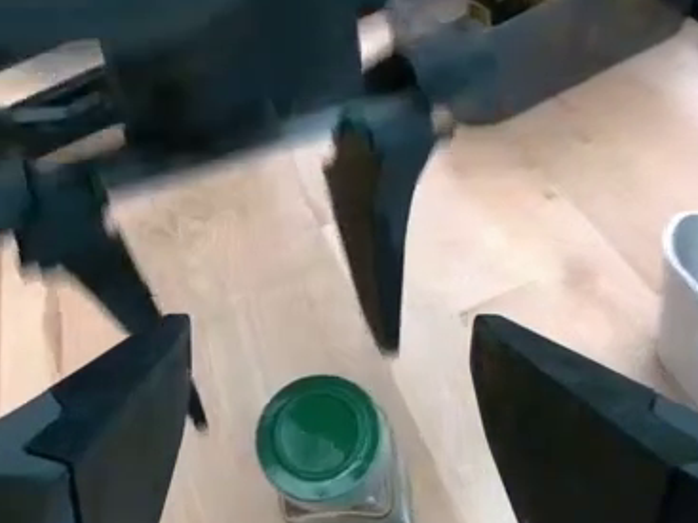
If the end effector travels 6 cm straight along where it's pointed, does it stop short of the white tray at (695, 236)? Yes
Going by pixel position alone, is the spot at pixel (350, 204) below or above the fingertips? In the 2D image, the spot at pixel (350, 204) is above the fingertips.
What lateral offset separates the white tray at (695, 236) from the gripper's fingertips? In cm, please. For the white tray at (695, 236): 16.3 cm right.
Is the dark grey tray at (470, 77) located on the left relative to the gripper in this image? No
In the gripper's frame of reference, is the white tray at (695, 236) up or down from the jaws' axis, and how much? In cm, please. Shift 3.6 cm down.
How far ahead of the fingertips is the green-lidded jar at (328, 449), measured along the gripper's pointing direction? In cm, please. 7.2 cm or so.
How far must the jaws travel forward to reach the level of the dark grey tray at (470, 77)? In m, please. 0.102 m in the pointing direction.
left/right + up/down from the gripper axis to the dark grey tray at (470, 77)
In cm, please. Go 5.1 cm right and 3.2 cm up.
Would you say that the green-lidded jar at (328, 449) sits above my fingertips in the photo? No.
